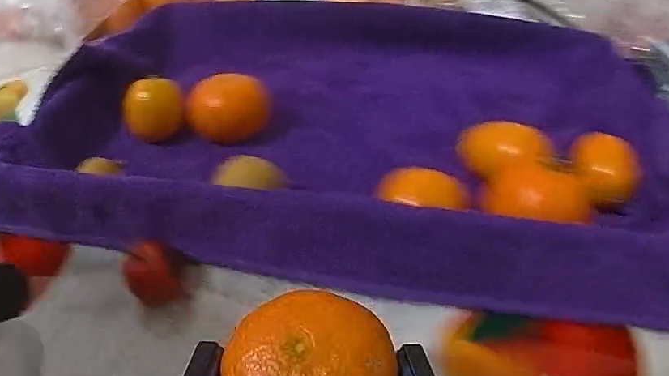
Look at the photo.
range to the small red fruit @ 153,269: 7.0 inches
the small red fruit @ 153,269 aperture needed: 0.9 inches
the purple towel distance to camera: 11.5 inches
